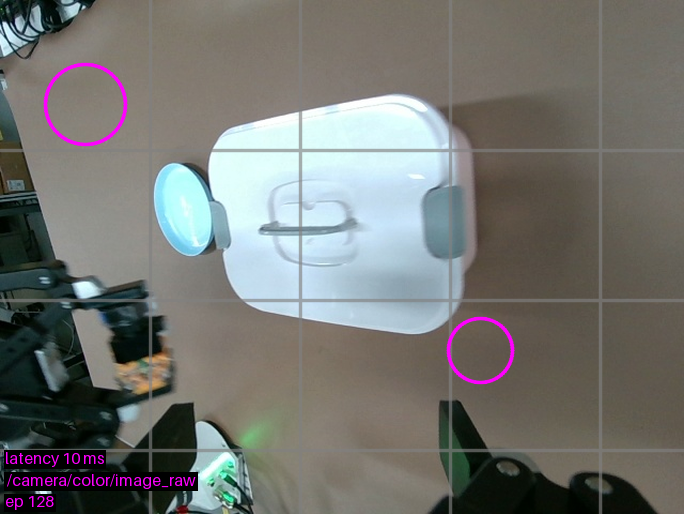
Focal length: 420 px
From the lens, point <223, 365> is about 92.1 cm away.
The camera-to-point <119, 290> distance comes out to 32.5 cm.
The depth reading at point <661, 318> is 43.2 cm.
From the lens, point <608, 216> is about 43.6 cm away.
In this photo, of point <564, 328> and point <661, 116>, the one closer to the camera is point <661, 116>.
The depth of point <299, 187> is 46.9 cm.
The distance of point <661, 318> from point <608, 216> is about 12.0 cm.
